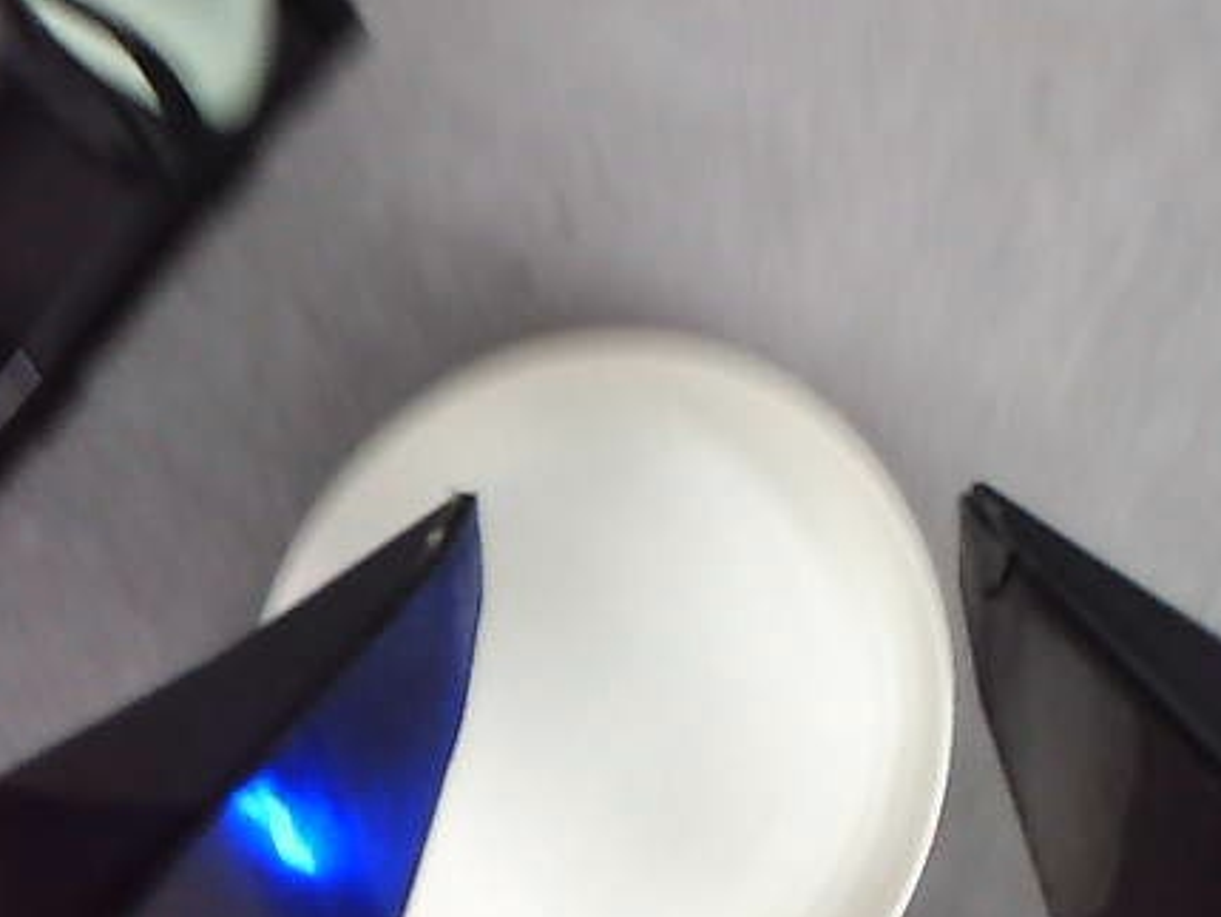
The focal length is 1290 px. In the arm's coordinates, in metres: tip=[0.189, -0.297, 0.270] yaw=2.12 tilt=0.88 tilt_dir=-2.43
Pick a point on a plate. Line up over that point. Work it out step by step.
Plate: pixel (697, 765)
Going straight down, the gripper lands at: (903, 815)
Error right in the picture ≈ -0.057 m
Error up in the picture ≈ 0.015 m
Picture right, in the arm's axes = (cos(yaw), sin(yaw)) = (cos(2.12), sin(2.12)) = (-0.522, 0.853)
Picture up, in the arm's axes = (-sin(yaw), cos(yaw)) = (-0.853, -0.522)
Move = error right × picture right + error up × picture up = -0.057 × (-0.522, 0.853) + 0.015 × (-0.853, -0.522) = (0.017, -0.056) m
Target = tip + move = (0.189, -0.297) + (0.017, -0.056) = (0.206, -0.353) m
Distance to move = √(0.017² + (-0.056)²) = 0.059 m
Lined up before moving (within 0.02 m)? 0.059 ≥ 0.02, so no
